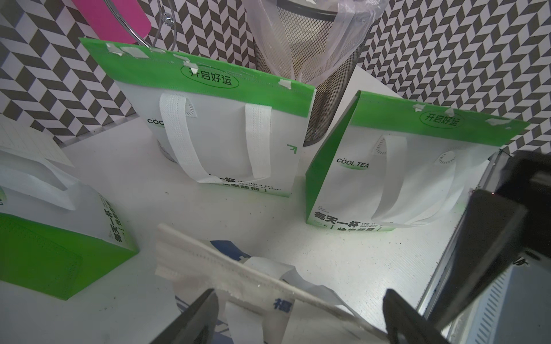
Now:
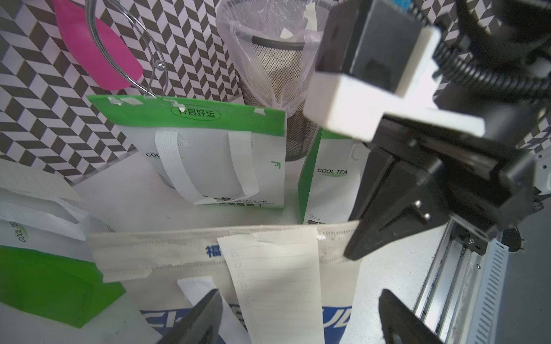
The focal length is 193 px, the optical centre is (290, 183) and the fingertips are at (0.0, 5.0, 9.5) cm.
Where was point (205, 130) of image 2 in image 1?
[218, 99]
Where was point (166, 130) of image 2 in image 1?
[173, 94]
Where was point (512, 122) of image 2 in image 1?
out of view
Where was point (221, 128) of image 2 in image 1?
[236, 99]
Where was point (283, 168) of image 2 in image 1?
[299, 153]
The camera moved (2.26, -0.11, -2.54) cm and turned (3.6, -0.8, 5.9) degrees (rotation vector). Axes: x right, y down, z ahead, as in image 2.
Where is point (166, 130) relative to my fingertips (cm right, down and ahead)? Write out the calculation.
Match in image 1: (173, 94)
Lens distortion: small
With the camera's turn undone = (173, 94) rotated by (-3.6, 0.8, -5.9) degrees = (172, 121)
Disparity in y = 121 − 130 = -9 px, too small to triangulate
Estimated depth ≈ 22.5 cm
Right of the camera ≈ -14.5 cm
Down from the camera ≈ -5.8 cm
Offset = (right, down, depth) − fingertips = (-14.5, -5.8, 22.5) − (0.0, 5.0, 9.5) = (-14.5, -10.8, 13.0) cm
Between the fingers? no
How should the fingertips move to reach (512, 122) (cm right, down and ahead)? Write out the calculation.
Match in image 1: out of view, so can't triangulate
Estimated depth ≈ 11.0 cm
Right of the camera = (x − centre x) × depth / focal length = (512 − 290) × 11.0 / 193 = 12.7 cm
Down from the camera = (y − centre y) × depth / focal length = (122 − 183) × 11.0 / 193 = -3.5 cm
Offset = (right, down, depth) − fingertips = (12.7, -3.5, 11.0) − (0.0, 5.0, 9.5) = (12.7, -8.5, 1.5) cm
Between the fingers? no
